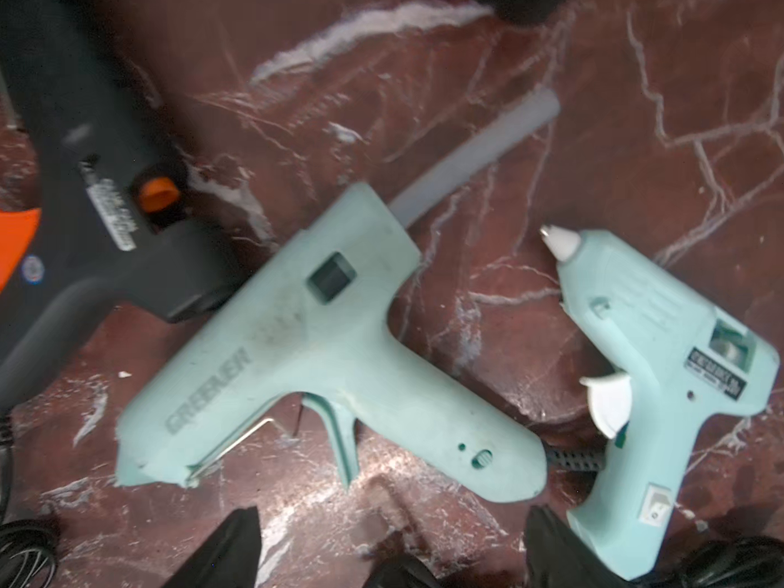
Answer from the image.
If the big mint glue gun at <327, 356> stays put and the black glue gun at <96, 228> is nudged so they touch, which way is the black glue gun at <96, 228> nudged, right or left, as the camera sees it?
right
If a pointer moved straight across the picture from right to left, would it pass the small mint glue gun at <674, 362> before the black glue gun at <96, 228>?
yes
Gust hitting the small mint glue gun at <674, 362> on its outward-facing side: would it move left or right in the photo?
left
